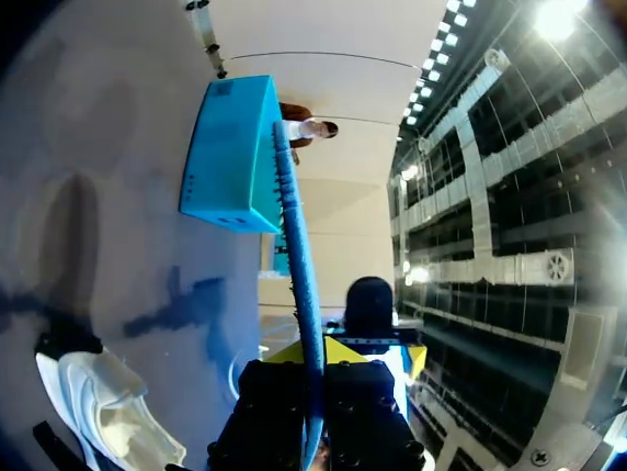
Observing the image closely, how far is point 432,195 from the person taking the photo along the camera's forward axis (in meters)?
5.57

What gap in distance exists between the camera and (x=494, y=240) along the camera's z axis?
355.3 centimetres

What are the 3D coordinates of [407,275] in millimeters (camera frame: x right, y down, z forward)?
(2766, 1144, 6390)

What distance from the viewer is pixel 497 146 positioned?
3.32 m

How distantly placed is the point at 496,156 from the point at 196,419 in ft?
17.34

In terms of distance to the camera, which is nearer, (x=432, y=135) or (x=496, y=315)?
(x=496, y=315)

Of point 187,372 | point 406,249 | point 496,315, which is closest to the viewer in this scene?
point 187,372

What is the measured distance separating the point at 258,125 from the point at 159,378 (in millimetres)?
468

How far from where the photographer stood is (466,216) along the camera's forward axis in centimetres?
443.9

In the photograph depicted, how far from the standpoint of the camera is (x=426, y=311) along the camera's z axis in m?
5.56

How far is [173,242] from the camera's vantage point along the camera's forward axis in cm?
35.5

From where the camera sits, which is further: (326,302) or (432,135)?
(432,135)

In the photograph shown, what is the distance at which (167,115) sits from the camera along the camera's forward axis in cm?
28.5

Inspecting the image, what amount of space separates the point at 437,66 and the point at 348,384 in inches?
244.23

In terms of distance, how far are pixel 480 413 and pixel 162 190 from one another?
5911mm

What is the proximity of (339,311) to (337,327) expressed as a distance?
6.793 feet

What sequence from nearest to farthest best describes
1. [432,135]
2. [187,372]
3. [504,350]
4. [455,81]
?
[187,372]
[504,350]
[455,81]
[432,135]

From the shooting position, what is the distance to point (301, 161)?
2.67m

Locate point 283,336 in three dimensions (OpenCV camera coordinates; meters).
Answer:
(-0.295, 0.966, 2.071)

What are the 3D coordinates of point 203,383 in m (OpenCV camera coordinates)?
(-0.257, 0.335, 0.409)

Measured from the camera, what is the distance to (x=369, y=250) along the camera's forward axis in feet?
8.21

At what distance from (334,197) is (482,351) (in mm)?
4322

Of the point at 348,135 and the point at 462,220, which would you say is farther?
the point at 462,220
